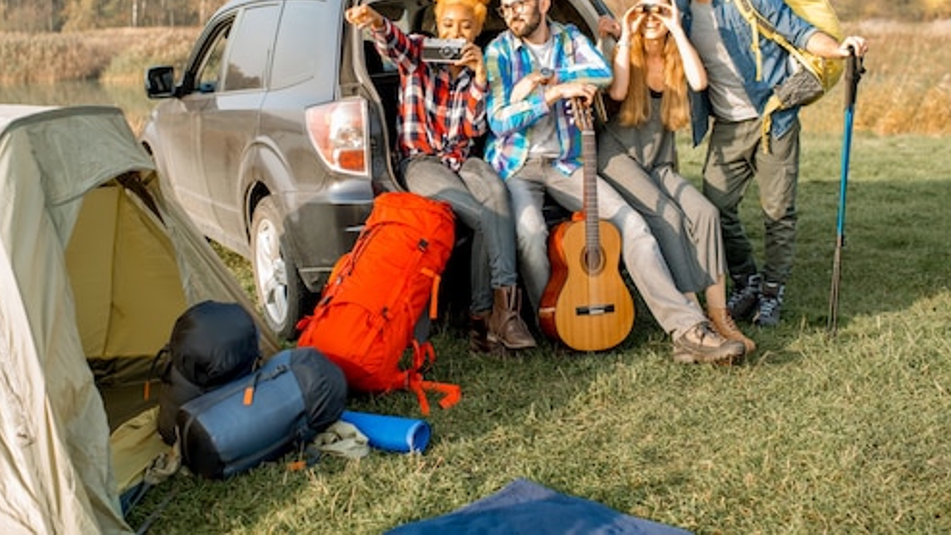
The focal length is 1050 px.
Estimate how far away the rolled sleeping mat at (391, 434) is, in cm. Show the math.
Edges: (339, 420), (432, 431)
Physical size ≈ 31.9 cm
Apparent size = √((432 − 339)² + (431 − 420)²) = 94 px
Distance from the camera = focal length × physical size ÷ apparent size = 1050 × 31.9 ÷ 94 = 356.3 cm
